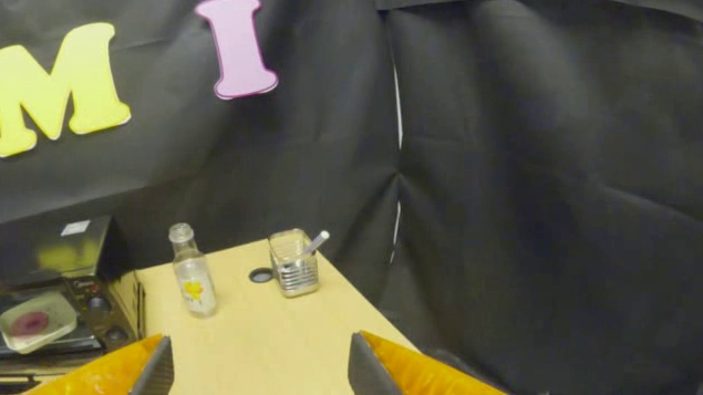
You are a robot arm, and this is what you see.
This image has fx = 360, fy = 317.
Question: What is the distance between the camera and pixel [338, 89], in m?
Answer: Approximately 0.958 metres.

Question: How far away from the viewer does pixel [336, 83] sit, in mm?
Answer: Maybe 950 millimetres.

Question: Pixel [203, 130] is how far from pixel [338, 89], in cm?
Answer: About 39.5 centimetres, straight-line.

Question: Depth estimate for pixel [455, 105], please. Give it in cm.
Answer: It's 87.9 centimetres away.

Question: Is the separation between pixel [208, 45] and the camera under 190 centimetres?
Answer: Yes

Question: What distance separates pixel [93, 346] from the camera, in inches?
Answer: The depth is 16.6 inches.

